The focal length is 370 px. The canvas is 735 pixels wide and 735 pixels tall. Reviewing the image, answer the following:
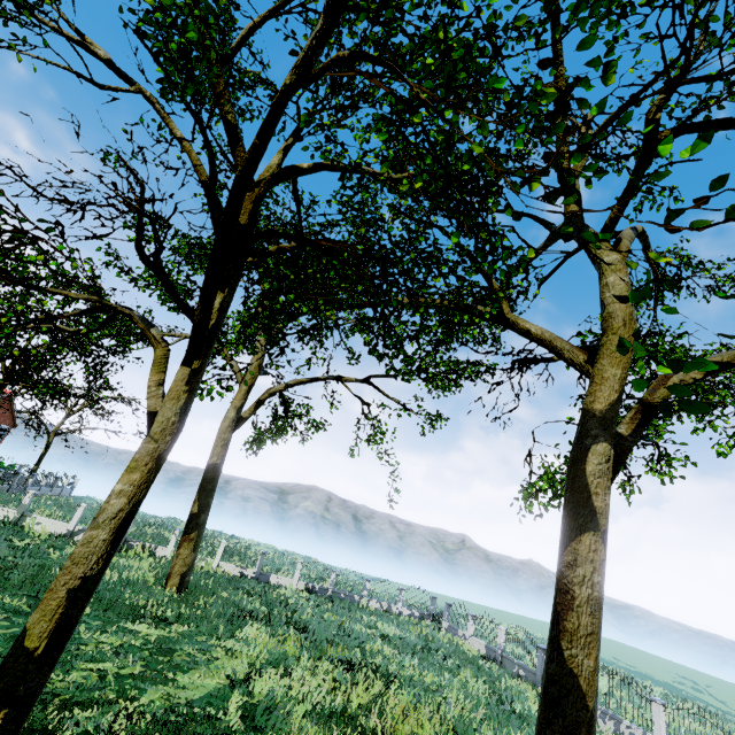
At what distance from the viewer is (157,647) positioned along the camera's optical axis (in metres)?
12.7

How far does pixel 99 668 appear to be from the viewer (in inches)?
406

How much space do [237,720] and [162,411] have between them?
8.69m

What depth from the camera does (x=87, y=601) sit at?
6.38 metres

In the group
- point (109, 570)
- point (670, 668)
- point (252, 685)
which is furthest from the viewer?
point (670, 668)

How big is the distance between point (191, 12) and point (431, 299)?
6.90 metres

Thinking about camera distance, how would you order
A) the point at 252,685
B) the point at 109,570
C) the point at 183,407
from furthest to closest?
the point at 109,570
the point at 252,685
the point at 183,407

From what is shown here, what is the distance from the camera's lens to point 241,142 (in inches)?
381

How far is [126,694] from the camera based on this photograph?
9617 millimetres

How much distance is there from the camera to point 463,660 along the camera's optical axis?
72.4 feet

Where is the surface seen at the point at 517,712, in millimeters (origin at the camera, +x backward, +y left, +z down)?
(-16625, -6780, 15612)

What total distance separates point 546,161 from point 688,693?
5669 cm

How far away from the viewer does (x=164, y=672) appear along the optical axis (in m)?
11.2

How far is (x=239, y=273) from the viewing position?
9.91 m

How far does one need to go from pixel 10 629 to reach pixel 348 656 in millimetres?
12427

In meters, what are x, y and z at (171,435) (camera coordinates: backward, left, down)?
(-7.82, 4.17, 1.45)

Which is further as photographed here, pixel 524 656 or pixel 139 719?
pixel 524 656

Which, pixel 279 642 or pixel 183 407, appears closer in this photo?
pixel 183 407

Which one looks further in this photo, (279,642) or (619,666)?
(619,666)

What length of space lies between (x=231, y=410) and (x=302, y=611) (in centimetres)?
1266

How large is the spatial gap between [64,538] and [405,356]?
1036 inches

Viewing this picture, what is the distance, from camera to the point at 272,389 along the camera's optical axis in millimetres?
24031

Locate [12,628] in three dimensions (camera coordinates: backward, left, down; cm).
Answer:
(-1123, 1086, 798)
